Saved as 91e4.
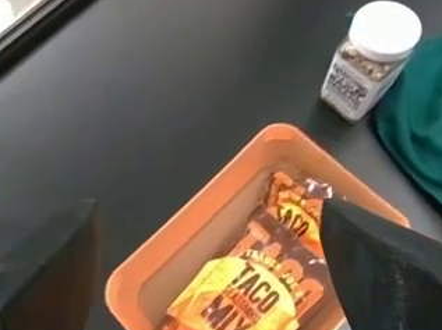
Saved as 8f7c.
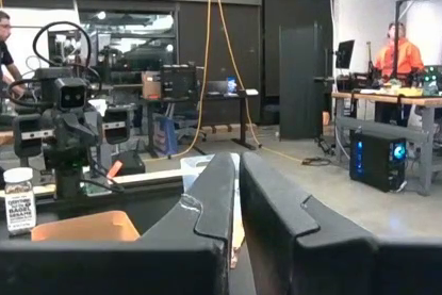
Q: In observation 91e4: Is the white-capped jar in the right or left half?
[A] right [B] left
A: [A] right
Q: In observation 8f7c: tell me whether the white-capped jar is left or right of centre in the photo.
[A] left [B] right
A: [A] left
